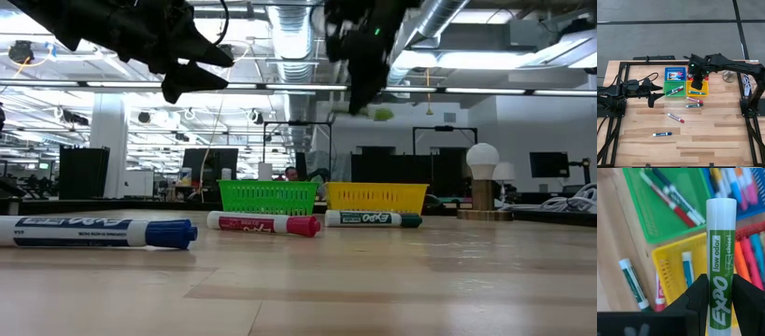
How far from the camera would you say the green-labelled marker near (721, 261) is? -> The range from the camera to the green-labelled marker near (721, 261) is 0.08 m.
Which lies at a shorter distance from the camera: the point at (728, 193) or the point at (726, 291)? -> Comparing the point at (728, 193) and the point at (726, 291), the smaller distance from the camera belongs to the point at (726, 291).
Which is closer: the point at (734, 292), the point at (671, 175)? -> The point at (734, 292) and the point at (671, 175) differ in depth, and the closer of them is the point at (734, 292).
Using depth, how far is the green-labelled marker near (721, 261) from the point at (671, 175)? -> The segment joining the green-labelled marker near (721, 261) and the point at (671, 175) has a length of 0.25 m.
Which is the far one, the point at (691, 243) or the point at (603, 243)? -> Between the point at (691, 243) and the point at (603, 243), the more distant from the lens is the point at (603, 243).
